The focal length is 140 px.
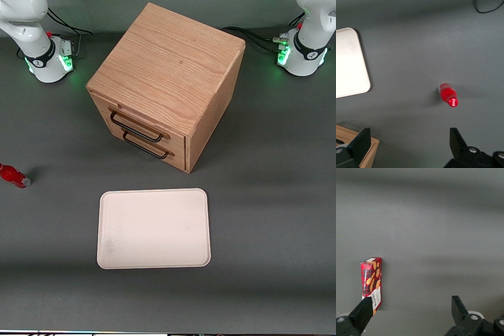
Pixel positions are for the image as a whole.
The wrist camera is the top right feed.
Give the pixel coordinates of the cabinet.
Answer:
(341, 132)

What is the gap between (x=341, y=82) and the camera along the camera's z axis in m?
0.58

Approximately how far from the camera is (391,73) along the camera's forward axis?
567 millimetres

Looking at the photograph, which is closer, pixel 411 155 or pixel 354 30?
pixel 354 30

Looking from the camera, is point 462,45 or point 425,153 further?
point 425,153

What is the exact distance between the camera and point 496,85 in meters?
0.57

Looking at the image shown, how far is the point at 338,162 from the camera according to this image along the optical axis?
83 millimetres

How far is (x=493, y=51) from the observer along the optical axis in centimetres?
54.6

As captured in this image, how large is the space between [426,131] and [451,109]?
152mm

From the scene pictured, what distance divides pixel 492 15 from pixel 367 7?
1.596ft

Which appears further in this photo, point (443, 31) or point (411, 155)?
point (411, 155)

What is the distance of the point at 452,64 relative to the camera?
0.56 metres

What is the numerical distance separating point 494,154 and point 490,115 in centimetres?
57.2

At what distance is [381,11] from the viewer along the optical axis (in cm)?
52.2

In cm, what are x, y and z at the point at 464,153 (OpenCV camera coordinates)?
(3.1, 4.8, 9.4)

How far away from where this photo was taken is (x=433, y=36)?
0.54 meters

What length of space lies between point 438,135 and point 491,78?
0.34m

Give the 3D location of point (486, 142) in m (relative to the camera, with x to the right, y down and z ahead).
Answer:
(0.304, 0.269, 0.619)
